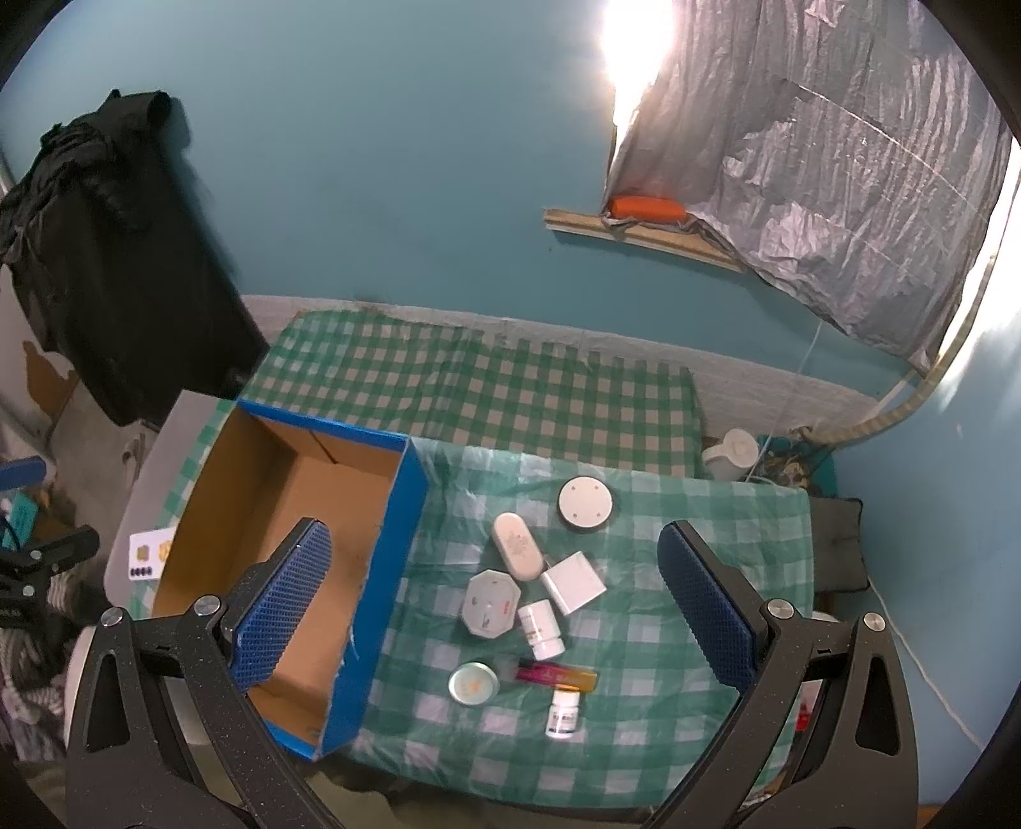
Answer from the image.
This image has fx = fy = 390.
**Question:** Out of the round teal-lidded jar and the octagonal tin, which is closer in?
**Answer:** the round teal-lidded jar

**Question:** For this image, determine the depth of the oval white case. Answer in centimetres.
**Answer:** 37.6 cm

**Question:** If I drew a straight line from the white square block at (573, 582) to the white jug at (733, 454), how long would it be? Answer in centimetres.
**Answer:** 81.1 cm

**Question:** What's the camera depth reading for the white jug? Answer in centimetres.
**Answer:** 92.5 cm

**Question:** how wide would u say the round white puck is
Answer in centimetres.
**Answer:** 5.9 cm

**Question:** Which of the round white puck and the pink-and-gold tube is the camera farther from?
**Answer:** the round white puck

